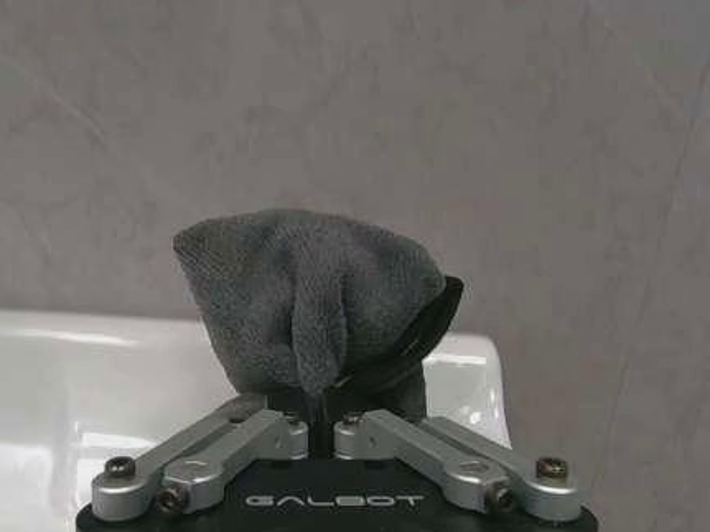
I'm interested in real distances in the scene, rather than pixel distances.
line length point (x=671, y=463) to point (x=60, y=270): 0.374 meters.
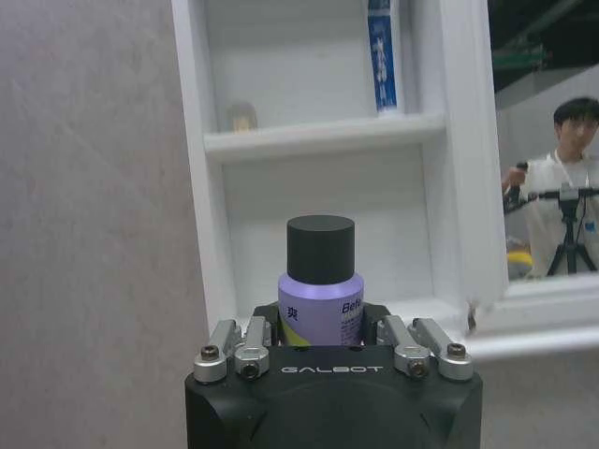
line length point (x=241, y=286) to the blue-and-white tube @ (x=379, y=56): 0.333 meters.
